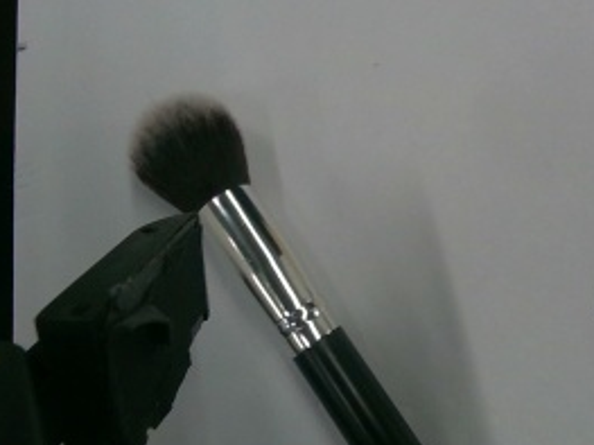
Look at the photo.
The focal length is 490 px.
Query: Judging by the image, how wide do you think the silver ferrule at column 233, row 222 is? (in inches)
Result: Maybe 0.6in.
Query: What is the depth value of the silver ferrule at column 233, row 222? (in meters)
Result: Roughly 0.143m from the viewpoint.
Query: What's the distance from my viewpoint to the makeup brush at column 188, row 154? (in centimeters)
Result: Estimated at 14.3cm.
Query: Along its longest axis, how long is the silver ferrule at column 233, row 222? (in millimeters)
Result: About 51mm.
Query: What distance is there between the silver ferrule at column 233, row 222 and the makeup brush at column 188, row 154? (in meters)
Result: Looks like 0.024m.
